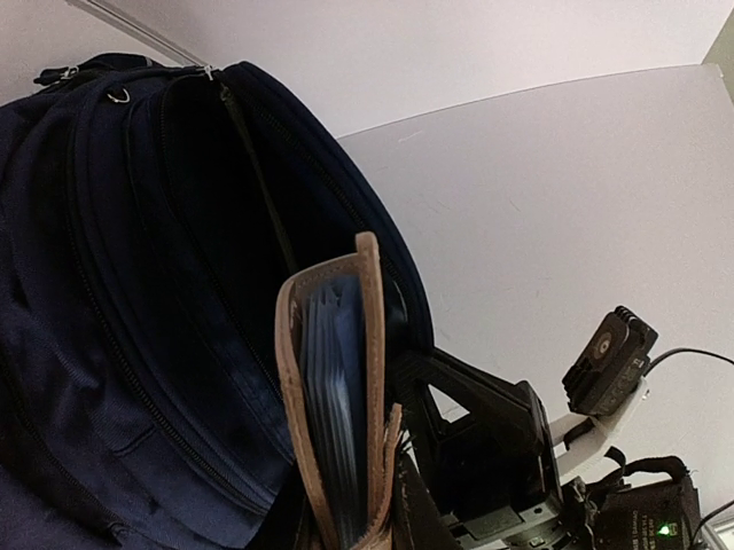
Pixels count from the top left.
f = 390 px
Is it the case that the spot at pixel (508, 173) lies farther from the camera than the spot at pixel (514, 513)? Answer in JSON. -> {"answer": true}
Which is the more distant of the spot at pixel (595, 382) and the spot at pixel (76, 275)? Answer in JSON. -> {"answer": "spot at pixel (595, 382)"}
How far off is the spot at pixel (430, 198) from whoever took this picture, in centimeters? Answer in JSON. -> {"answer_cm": 79.9}
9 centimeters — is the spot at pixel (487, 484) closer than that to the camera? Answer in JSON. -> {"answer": false}
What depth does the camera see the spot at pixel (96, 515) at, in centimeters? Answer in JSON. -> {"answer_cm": 11.7}
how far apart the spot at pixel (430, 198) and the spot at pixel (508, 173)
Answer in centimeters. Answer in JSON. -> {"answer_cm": 17.3}
